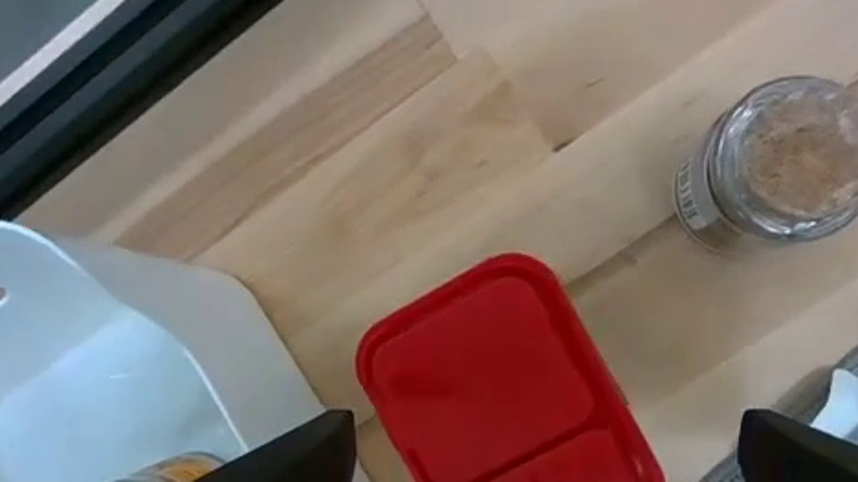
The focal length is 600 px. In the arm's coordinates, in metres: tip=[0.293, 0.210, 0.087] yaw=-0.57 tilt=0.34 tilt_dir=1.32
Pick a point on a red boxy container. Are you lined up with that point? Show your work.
Red boxy container: pixel (517, 440)
Spot straight below the gripper: (553, 421)
Error right in the image ≈ -0.007 m
Error up in the image ≈ -0.004 m
Image right, in the arm's axes = (cos(yaw), sin(yaw)) = (cos(-0.57), sin(-0.57)) = (0.842, -0.540)
Image up, in the arm's axes = (-sin(yaw), cos(yaw)) = (0.540, 0.842)
Move = error right * image right + error up * image up = -0.007 * (0.842, -0.540) + (-0.004) * (0.540, 0.842) = (-0.008, 0.000) m
New position = tip + move = (0.293, 0.210) + (-0.008, 0.000) = (0.285, 0.210) m
Length of the move = sqrt((-0.008)^2 + 0.000^2) = 0.008 m
Lined up (within 0.02 m)? 0.008 < 0.02, so yes
